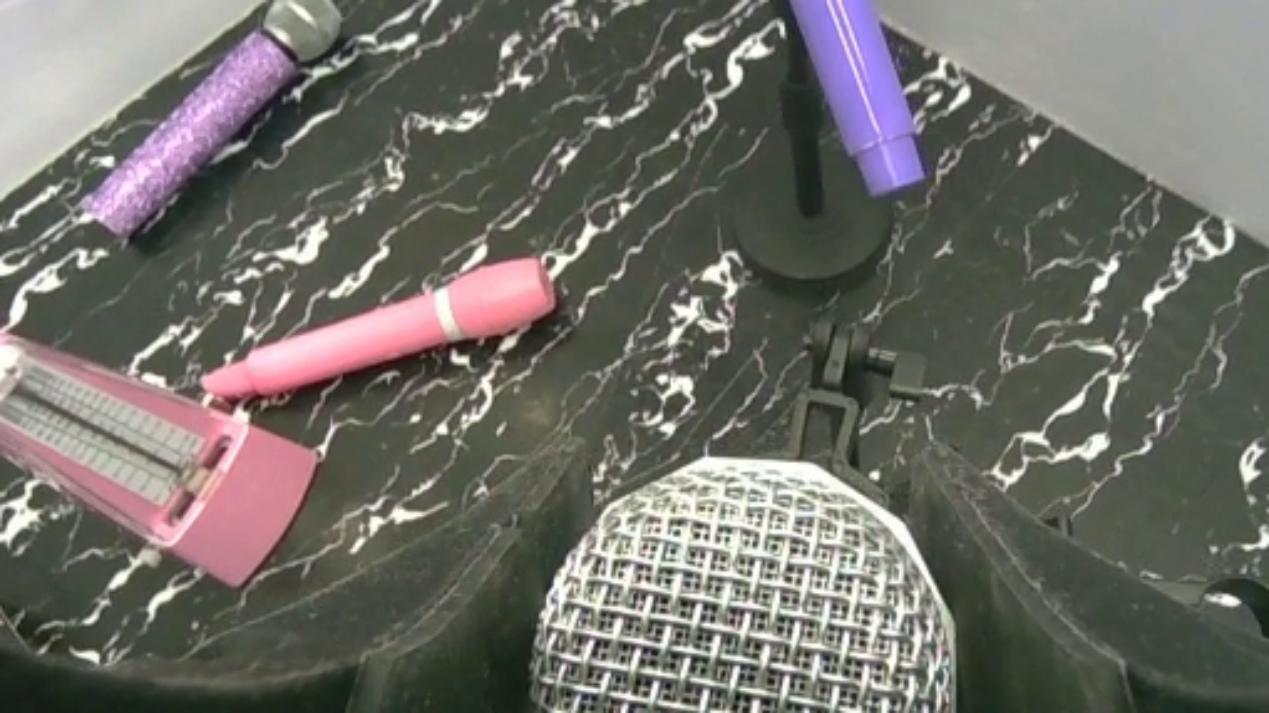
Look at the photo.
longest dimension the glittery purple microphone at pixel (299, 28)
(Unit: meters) close to 0.235m
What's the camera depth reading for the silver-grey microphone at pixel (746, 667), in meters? The depth is 0.100m.
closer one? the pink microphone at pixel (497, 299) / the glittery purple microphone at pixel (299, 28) The pink microphone sits closer.
